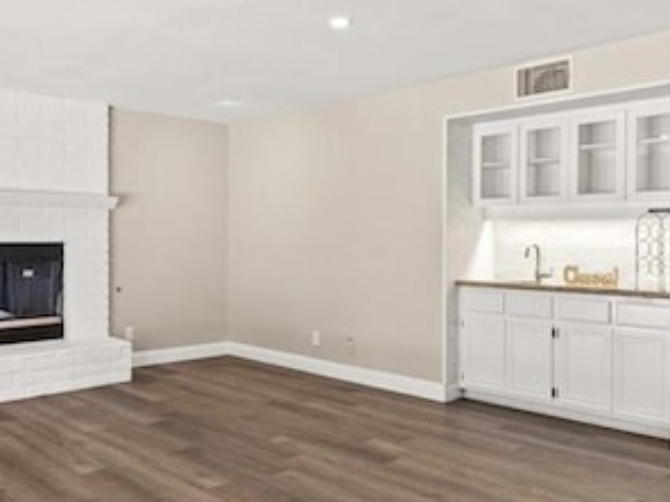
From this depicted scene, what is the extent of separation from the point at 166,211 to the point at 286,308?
159 centimetres

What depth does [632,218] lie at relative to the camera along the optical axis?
524 centimetres

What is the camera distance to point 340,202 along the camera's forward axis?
616 cm

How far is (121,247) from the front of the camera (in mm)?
6314

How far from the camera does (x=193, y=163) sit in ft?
22.8

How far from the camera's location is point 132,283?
6.42 meters

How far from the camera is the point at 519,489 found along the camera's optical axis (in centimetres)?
355

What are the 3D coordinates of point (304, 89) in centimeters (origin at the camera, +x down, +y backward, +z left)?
(-136, -560, 28)

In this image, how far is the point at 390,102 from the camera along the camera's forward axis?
5.78 metres

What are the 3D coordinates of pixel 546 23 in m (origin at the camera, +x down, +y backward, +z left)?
(-1.31, -4.04, -1.19)

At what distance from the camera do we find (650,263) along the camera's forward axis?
5.17 metres

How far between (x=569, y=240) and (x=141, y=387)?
12.1 ft

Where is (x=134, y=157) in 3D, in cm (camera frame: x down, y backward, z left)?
(-93, -640, 201)

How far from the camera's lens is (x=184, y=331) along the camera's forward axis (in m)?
6.86

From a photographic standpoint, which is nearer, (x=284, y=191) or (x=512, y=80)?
(x=512, y=80)

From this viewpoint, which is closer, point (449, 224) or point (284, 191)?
point (449, 224)

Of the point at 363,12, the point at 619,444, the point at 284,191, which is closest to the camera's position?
the point at 363,12

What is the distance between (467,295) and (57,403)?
330 cm

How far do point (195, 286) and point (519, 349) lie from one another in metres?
3.39

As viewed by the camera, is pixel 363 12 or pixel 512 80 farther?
pixel 512 80

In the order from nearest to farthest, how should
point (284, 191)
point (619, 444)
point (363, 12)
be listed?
point (363, 12) → point (619, 444) → point (284, 191)

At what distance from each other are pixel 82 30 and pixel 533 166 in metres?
3.46

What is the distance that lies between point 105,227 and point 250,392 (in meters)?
2.11
